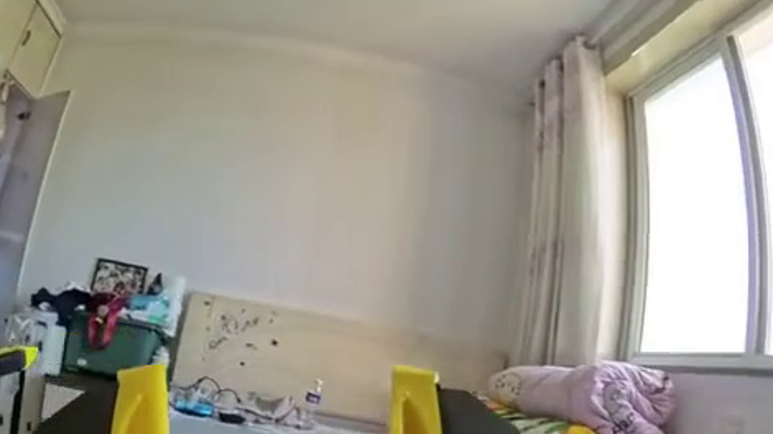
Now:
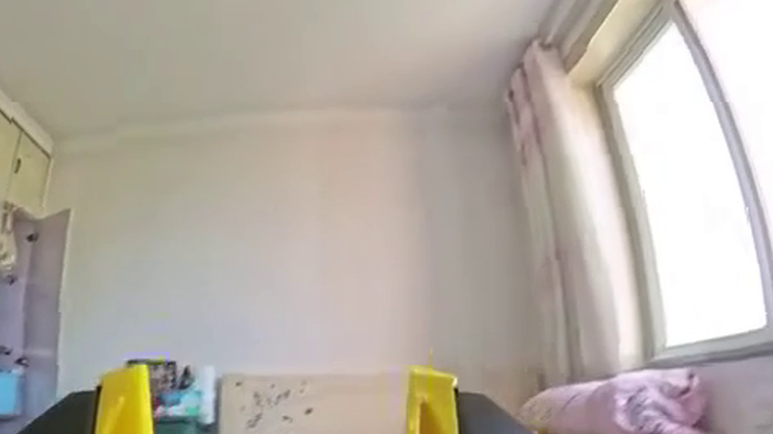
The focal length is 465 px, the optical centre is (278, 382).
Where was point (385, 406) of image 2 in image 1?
[352, 354]
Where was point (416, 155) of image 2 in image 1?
[432, 119]
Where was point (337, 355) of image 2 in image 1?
[315, 294]
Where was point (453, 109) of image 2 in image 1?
[477, 86]
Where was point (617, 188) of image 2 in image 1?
[620, 200]
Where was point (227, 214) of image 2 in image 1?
[232, 131]
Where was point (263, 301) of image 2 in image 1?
[251, 225]
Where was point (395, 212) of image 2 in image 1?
[399, 169]
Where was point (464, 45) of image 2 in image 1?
[507, 28]
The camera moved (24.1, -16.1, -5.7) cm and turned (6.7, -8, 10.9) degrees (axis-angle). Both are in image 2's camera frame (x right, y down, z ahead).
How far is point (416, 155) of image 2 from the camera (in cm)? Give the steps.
In image 1: (432, 119)
Lens distortion: too large to triangulate
Estimated depth ≈ 401.6 cm
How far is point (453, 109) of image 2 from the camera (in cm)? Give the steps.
In image 1: (477, 86)
Lens distortion: too large to triangulate
Estimated depth ≈ 402.6 cm
